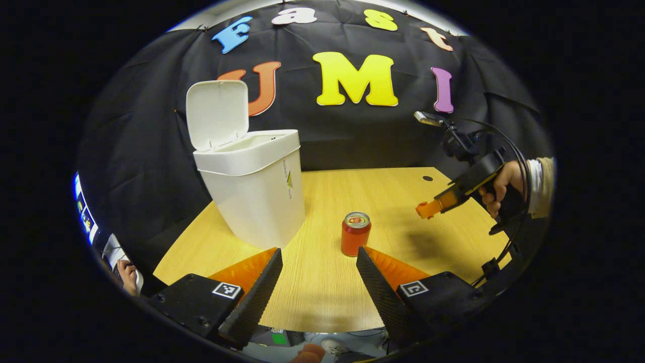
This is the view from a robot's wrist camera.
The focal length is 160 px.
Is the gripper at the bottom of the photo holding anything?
No, its jaws are open and there is nothing held between them.
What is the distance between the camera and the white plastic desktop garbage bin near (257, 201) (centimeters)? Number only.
27.8
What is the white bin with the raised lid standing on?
The white bin is standing on the wooden table.
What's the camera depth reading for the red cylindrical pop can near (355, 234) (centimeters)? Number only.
29.8
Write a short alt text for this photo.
A fisheye view past open gripper jaws of a wooden table with a red can and a white bin, in front of a black curtain with colourful letters.
